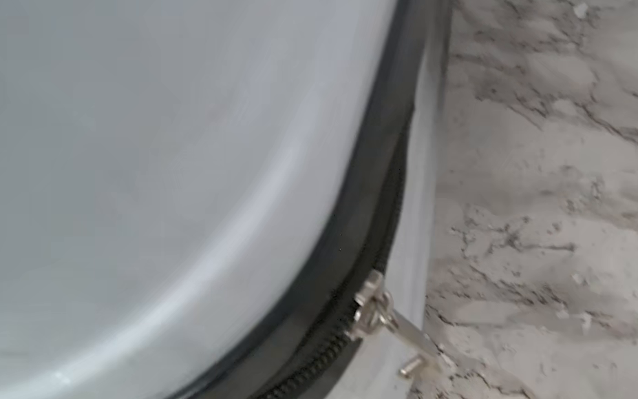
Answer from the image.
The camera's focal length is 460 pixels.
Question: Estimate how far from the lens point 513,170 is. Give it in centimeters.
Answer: approximately 24.6 cm

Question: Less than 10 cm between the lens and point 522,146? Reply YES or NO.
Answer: NO

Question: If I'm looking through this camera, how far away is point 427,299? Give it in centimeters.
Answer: approximately 22.5 cm

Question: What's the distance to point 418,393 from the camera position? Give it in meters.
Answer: approximately 0.203 m

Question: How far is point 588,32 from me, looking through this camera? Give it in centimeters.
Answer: approximately 27.5 cm

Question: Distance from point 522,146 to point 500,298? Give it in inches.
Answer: approximately 3.4 in

